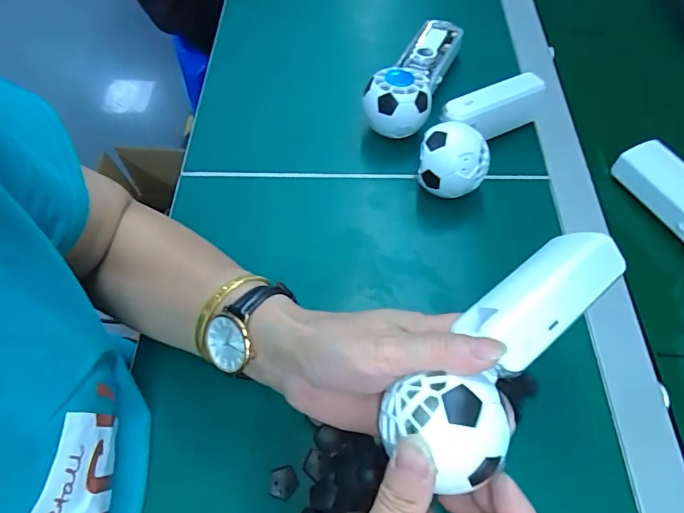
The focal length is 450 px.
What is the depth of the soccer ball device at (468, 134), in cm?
41.1
